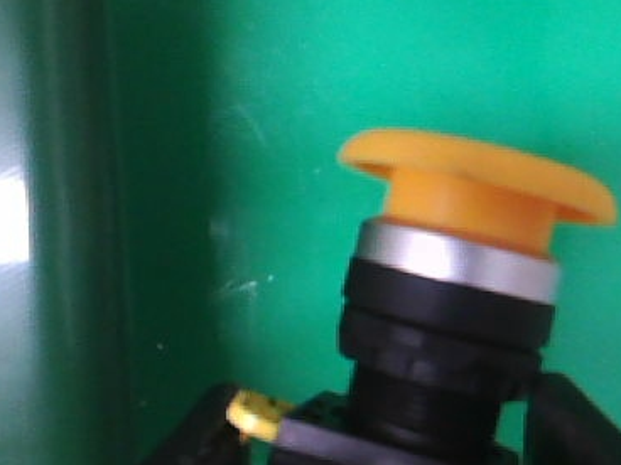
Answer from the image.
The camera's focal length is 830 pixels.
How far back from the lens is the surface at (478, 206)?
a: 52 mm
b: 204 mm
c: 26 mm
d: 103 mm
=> d
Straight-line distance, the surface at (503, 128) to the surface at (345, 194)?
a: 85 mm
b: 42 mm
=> b
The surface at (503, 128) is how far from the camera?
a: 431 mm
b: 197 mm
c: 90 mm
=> b
